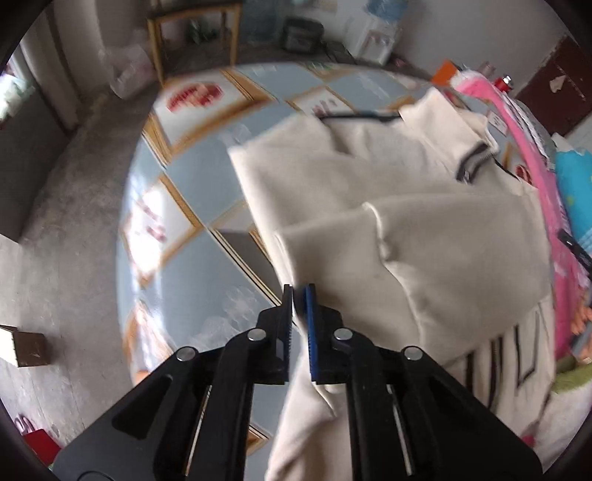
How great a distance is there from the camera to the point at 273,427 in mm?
115

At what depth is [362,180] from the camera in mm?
165

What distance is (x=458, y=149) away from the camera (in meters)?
0.196

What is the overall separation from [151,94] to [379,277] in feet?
4.004

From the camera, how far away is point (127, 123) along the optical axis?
0.696 metres

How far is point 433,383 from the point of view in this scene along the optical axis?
51 mm

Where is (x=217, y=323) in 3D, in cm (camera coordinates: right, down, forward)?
(-5.1, 5.6, 13.3)

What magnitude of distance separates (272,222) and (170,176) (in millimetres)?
98

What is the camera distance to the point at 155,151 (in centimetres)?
16.9

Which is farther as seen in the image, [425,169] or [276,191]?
[425,169]

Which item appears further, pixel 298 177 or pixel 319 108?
pixel 319 108

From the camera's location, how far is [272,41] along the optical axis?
1093 millimetres

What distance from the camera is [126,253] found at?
5.61 inches

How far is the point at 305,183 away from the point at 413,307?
0.115 metres

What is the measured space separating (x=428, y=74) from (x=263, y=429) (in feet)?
7.956

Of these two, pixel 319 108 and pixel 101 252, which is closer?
pixel 319 108

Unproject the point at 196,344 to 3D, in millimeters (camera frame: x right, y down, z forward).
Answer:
(-66, 70, 126)
